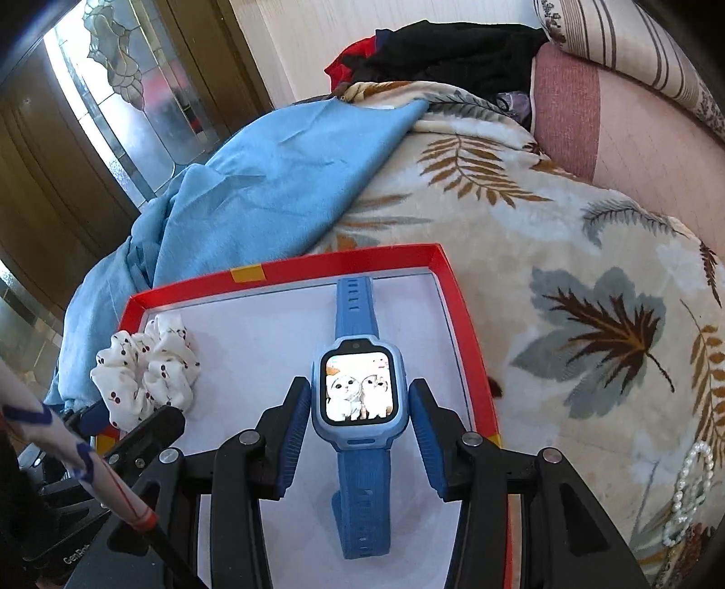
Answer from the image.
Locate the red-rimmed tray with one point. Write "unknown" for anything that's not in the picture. (x=454, y=292)
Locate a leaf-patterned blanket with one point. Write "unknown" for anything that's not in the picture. (x=567, y=272)
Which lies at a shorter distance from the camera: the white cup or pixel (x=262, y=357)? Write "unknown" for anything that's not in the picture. unknown
